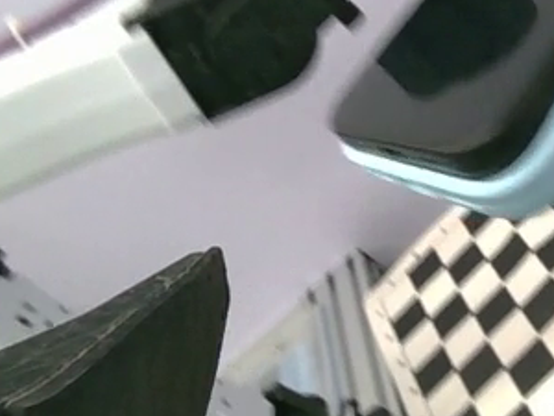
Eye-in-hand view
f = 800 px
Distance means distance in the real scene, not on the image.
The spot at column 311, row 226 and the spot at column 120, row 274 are 196 mm apart.
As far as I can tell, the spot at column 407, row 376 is 692 mm from the camera.
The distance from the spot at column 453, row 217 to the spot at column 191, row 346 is 658 mm.
